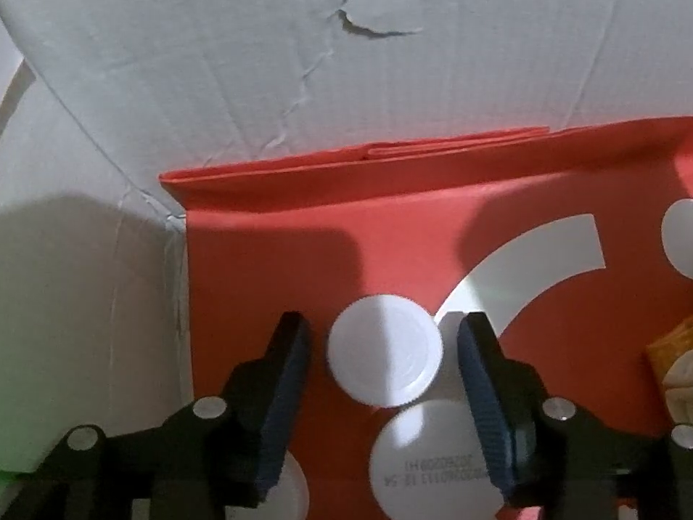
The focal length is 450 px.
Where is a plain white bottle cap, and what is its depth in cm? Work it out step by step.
Position in the image: (385, 361)
Edge pixels: (337, 317), (431, 384)
Span in pixels = √((431 − 337)² + (384 − 317)²) = 115 px
Physical span ≈ 3.0 cm
Depth = focal length × physical span ÷ span in pixels = 450 × 3.0 ÷ 115 = 11.7 cm
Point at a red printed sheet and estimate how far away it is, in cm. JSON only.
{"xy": [308, 231], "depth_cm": 13.7}
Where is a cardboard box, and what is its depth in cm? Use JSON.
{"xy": [252, 13], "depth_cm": 7.7}
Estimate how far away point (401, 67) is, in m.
0.096
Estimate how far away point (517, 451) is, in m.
0.069
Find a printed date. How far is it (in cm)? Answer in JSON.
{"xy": [432, 467], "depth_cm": 9.7}
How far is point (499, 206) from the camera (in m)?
0.140
